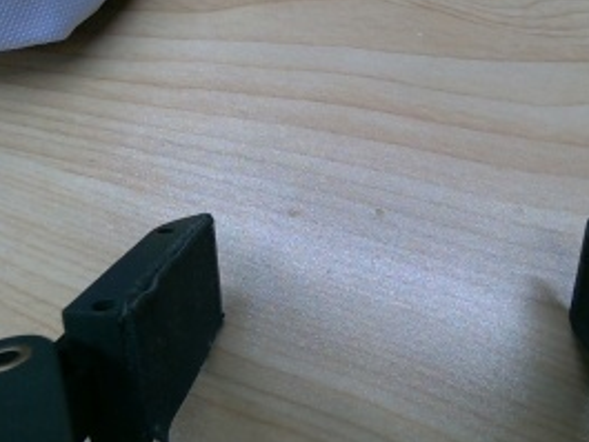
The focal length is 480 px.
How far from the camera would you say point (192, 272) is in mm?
81

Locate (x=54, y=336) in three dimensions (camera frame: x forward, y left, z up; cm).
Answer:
(10.7, 4.9, -2.4)

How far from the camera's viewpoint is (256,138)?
0.418 feet

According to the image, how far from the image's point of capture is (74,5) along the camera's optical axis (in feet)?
0.46

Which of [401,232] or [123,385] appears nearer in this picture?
[123,385]

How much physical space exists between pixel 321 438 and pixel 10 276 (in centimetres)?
7.7

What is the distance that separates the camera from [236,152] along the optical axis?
126mm

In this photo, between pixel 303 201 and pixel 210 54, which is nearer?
pixel 303 201

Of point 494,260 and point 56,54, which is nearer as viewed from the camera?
point 494,260

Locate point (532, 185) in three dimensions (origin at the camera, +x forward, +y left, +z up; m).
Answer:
(0.112, -0.058, 0.009)

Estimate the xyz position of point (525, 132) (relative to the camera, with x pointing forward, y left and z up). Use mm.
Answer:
(120, -60, 23)

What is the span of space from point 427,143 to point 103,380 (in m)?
0.09

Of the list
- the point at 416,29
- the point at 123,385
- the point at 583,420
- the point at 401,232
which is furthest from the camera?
the point at 416,29

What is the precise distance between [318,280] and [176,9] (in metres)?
0.10

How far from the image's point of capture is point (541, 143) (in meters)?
0.12

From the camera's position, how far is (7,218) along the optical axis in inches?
4.83

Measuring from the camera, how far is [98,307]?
6.5cm

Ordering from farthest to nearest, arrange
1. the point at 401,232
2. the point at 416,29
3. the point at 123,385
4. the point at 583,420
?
the point at 416,29, the point at 401,232, the point at 583,420, the point at 123,385

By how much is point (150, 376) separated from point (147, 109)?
0.09m

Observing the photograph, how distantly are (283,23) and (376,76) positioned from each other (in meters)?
0.04

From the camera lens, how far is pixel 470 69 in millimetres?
132

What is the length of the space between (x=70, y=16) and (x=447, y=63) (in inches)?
4.08

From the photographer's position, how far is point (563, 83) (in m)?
0.13
